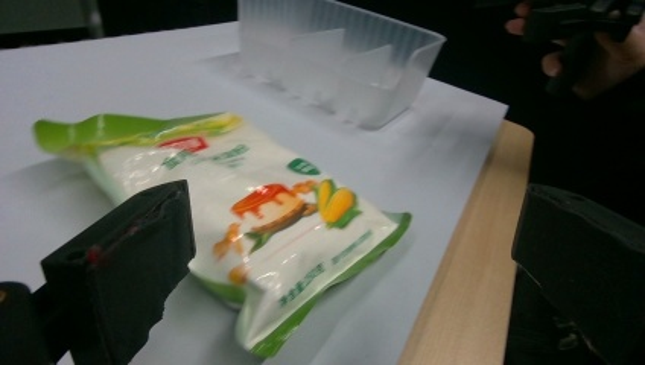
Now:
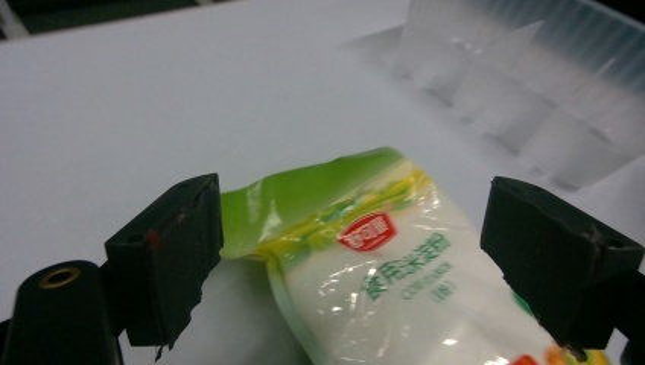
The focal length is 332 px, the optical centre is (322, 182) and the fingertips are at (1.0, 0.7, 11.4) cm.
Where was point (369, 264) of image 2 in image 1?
[171, 151]
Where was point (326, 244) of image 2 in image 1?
[139, 145]
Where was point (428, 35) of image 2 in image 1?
[253, 41]
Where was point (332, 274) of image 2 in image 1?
[136, 155]
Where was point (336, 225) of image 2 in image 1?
[153, 139]
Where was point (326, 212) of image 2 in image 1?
[146, 133]
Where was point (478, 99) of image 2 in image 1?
[295, 79]
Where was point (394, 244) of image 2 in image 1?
[203, 151]
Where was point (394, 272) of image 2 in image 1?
[193, 158]
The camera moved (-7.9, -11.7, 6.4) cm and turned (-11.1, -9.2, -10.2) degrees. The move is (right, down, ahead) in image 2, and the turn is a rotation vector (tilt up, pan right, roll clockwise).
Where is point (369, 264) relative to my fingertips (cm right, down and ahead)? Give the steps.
In image 1: (171, 151)
Lens distortion: small
With the camera's turn undone = (171, 151) rotated by (11.1, 9.2, 10.2) degrees = (240, 66)
Parallax in y = 66 - 264 = -198 px
Pixels from centre = 66 - 182 = -116 px
Depth = (focal length * move down - pixels from centre * move ahead) / parallax = (332 * (-11.7) - (-116) * 6.4) / (-198) = (-3884.4 - (-742.4)) / (-198) = -3142 / (-198) = 15.9 cm
Right of the camera = (x - centre x) * depth / focal length = (369 - 322) * 15.9 / 332 = 2.3 cm
Down from the camera = (y - centre y) * depth / focal length = (264 - 182) * 15.9 / 332 = 3.9 cm
Offset = (right, down, depth) - fingertips = (2.3, 3.9, 15.9) - (1.0, 0.7, 11.4) = (1.3, 3.2, 4.5) cm
If I closed now, would that point be between the fingertips? no
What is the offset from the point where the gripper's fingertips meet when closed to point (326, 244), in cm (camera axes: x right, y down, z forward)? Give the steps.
In image 1: (139, 145)
Lens distortion: small
With the camera's turn undone = (139, 145) rotated by (11.1, 9.2, 10.2) degrees = (211, 56)
Parallax in y = 56 - 244 = -188 px
Pixels from centre = 56 - 182 = -126 px
Depth = (focal length * move down - pixels from centre * move ahead) / parallax = (332 * (-11.7) - (-126) * 6.4) / (-188) = (-3884.4 - (-806.4)) / (-188) = -3078 / (-188) = 16.4 cm
Right of the camera = (x - centre x) * depth / focal length = (326 - 322) * 16.4 / 332 = 0.2 cm
Down from the camera = (y - centre y) * depth / focal length = (244 - 182) * 16.4 / 332 = 3.1 cm
Offset = (right, down, depth) - fingertips = (0.2, 3.1, 16.4) - (1.0, 0.7, 11.4) = (-0.8, 2.4, 5.0) cm
If I closed now, would that point be between the fingertips? no
